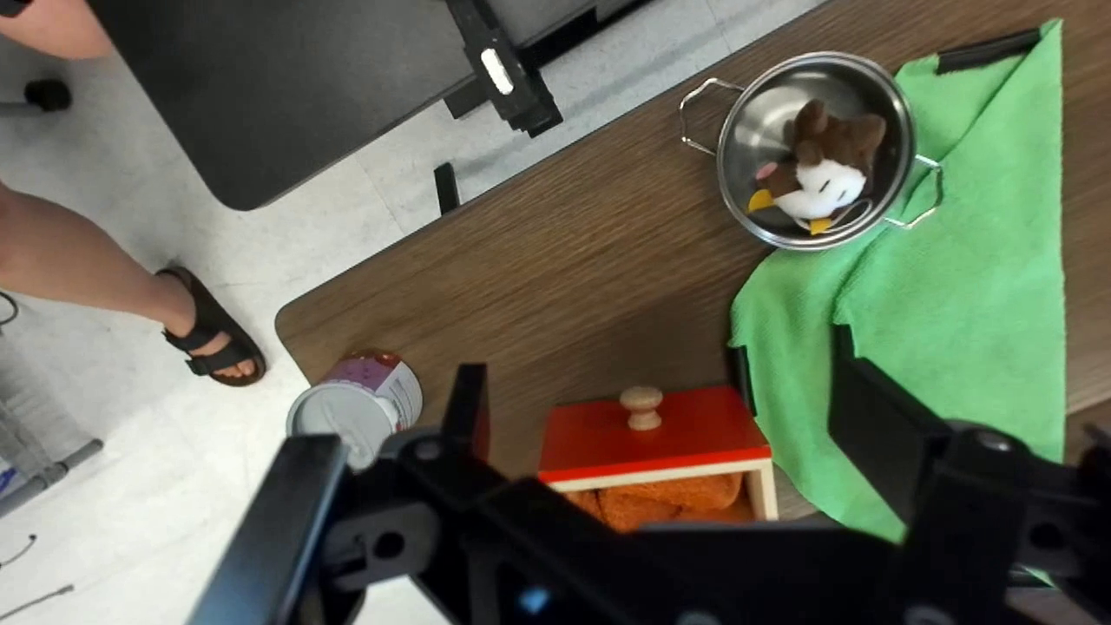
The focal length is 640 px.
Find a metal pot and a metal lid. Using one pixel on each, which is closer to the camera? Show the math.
Metal pot: pixel (835, 76), depth: about 31.4 cm
Metal lid: pixel (337, 409), depth: about 37.5 cm
Compare the depths: 31.4 < 37.5
Closer: metal pot
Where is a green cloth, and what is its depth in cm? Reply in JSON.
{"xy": [943, 289], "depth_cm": 35.7}
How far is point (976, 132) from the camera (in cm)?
31.5
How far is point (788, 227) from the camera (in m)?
0.348
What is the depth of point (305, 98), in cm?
31.4
